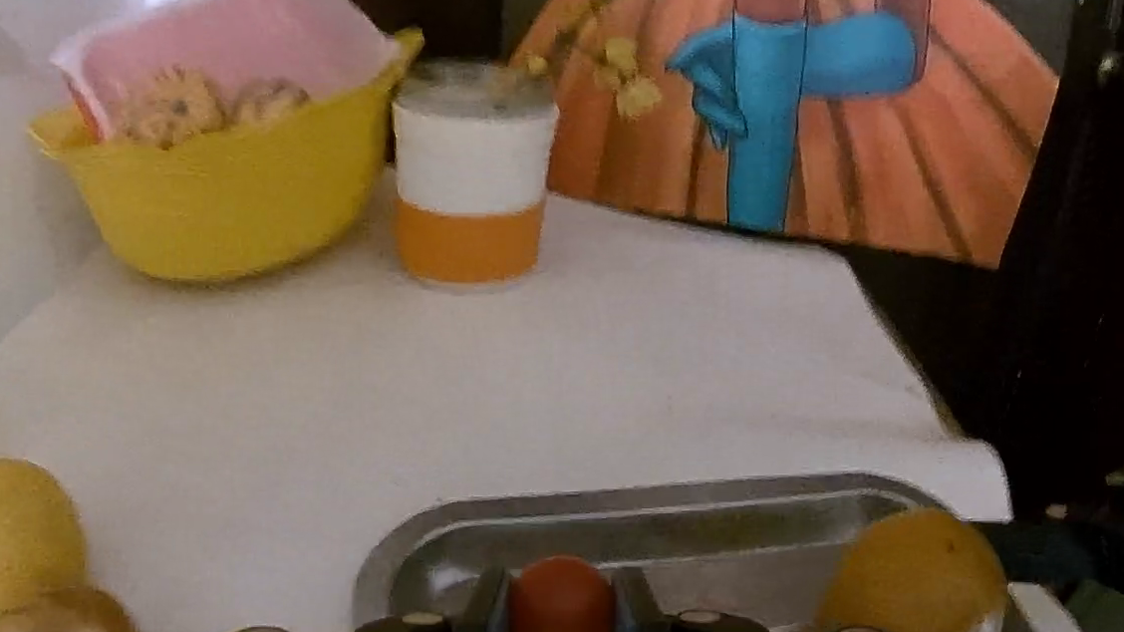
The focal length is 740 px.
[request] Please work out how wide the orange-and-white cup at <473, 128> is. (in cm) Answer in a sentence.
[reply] The orange-and-white cup at <473, 128> measures 7.5 centimetres across.
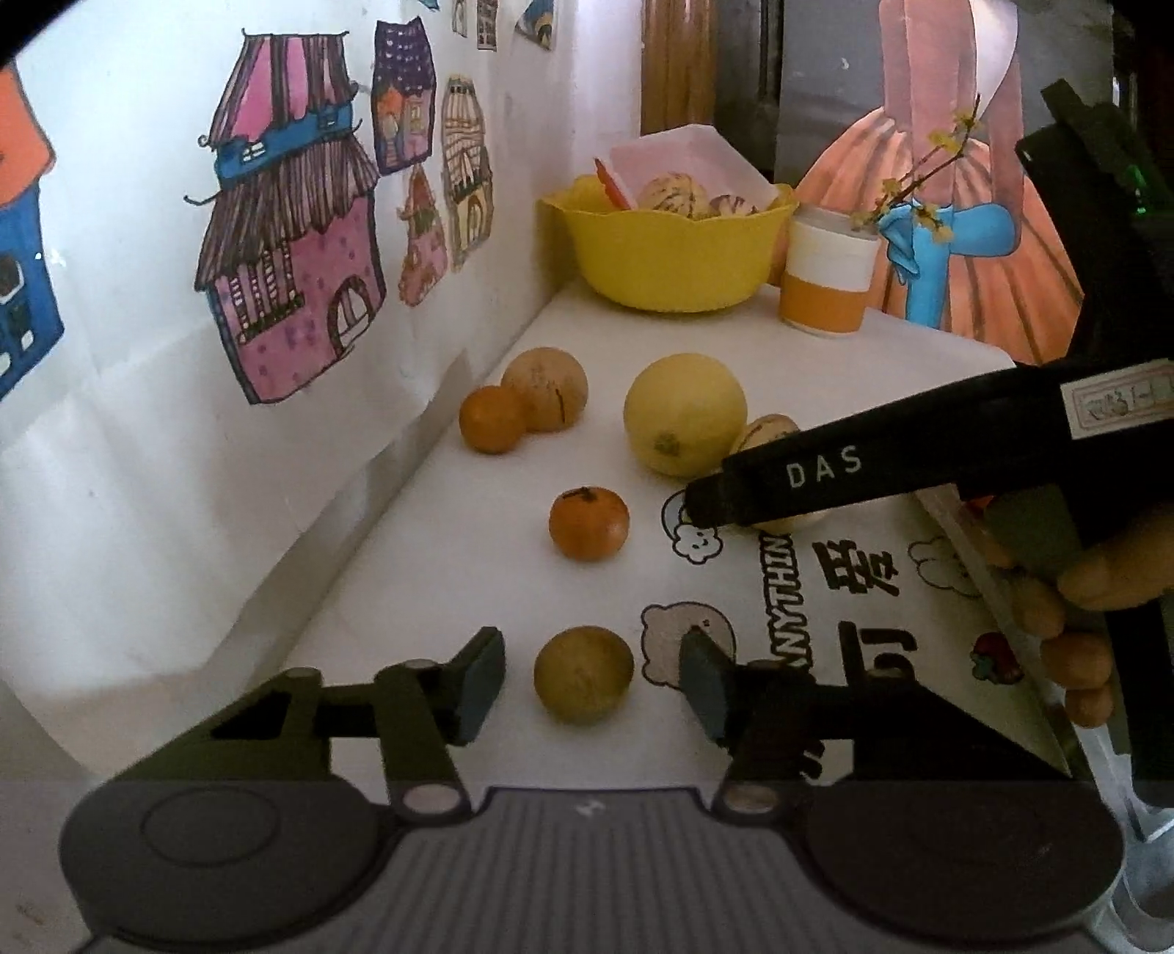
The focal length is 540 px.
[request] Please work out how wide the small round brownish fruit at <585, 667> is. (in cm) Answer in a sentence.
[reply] The small round brownish fruit at <585, 667> measures 2.9 centimetres across.
